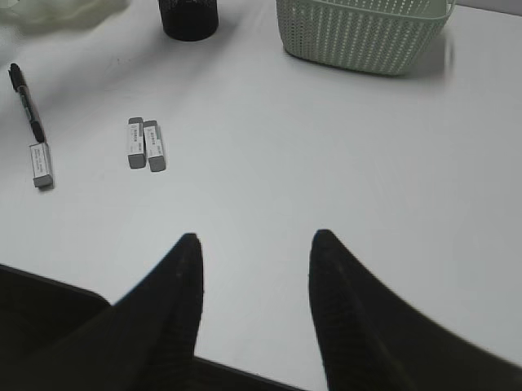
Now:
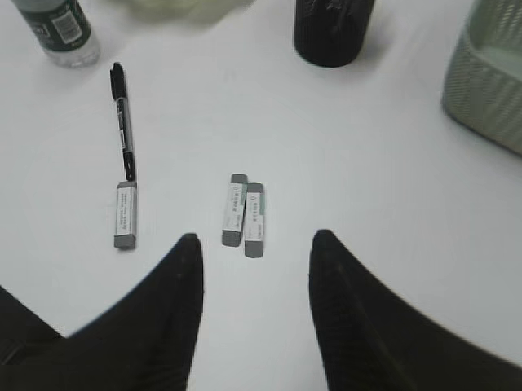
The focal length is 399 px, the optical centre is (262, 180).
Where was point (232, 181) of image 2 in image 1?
[130, 122]
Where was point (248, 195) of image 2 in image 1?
[145, 129]
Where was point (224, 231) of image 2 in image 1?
[130, 156]
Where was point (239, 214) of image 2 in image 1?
[140, 142]
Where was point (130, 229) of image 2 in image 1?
[46, 171]
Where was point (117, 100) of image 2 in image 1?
[19, 88]
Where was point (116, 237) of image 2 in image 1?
[35, 179]
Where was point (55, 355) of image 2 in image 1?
on the gripper
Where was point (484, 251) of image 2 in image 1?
[331, 130]
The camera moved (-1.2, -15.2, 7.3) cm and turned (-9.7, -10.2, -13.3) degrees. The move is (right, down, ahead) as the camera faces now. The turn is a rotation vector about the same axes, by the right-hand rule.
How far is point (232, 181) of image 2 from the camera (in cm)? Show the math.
Same point in image 1: (130, 122)
Lens distortion: small
With the camera's turn undone = (130, 122) rotated by (9.7, 10.2, 13.3) degrees = (225, 33)
Shift in y = 33 - 181 = -148 px
Pixels from centre = 33 - 180 = -147 px
Depth = (focal length · move down - pixels from centre · move ahead) / shift = (399 · (-15.2) - (-147) · 7.3) / (-148) = (-6064.8 - (-1073.1)) / (-148) = -4991.7 / (-148) = 33.7 cm
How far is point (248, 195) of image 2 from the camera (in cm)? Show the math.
Same point in image 1: (145, 129)
Lens distortion: small
With the camera's turn undone = (145, 129) rotated by (9.7, 10.2, 13.3) degrees = (238, 43)
Shift in y = 43 - 195 = -152 px
Pixels from centre = 43 - 180 = -137 px
Depth = (focal length · move down - pixels from centre · move ahead) / shift = (399 · (-15.2) - (-137) · 7.3) / (-152) = (-6064.8 - (-1000.1)) / (-152) = -5064.7 / (-152) = 33.3 cm
